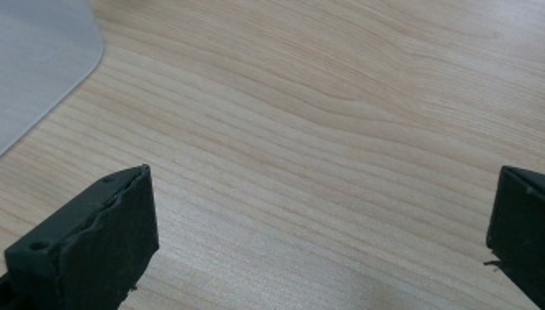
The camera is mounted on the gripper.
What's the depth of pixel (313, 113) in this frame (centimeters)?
Maybe 17 cm.
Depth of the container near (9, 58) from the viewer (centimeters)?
I'd estimate 17 cm.
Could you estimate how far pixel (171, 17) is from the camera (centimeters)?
Around 19 cm.
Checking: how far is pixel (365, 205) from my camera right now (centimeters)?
It's about 14 cm away.
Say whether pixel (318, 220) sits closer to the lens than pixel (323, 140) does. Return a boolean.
true
